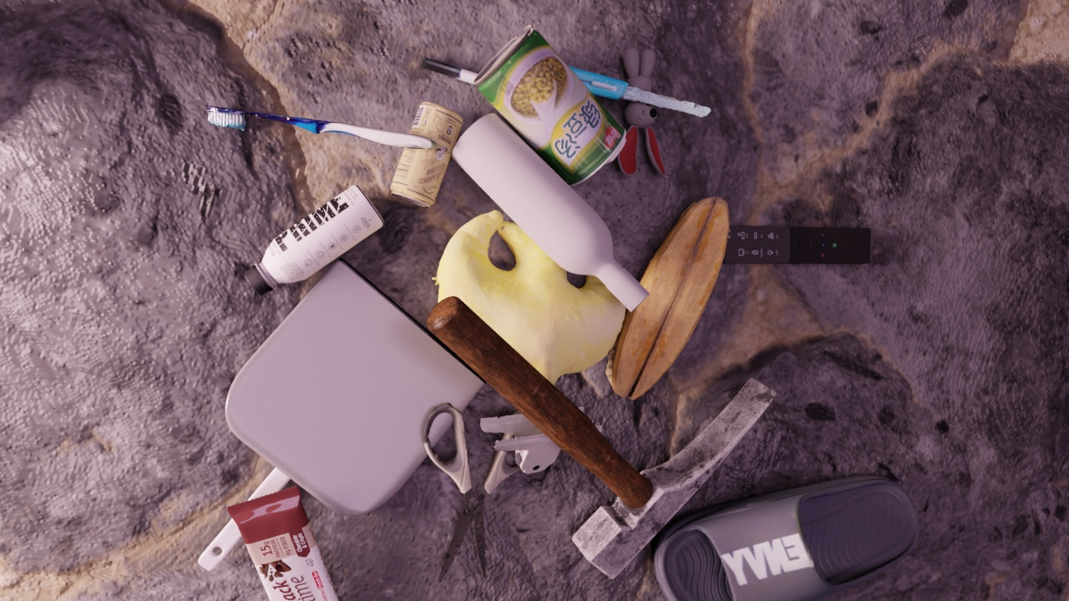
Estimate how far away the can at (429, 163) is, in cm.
63.8
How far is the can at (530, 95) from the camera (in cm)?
63.3
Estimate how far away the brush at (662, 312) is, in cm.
68.0
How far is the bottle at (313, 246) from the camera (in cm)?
62.1
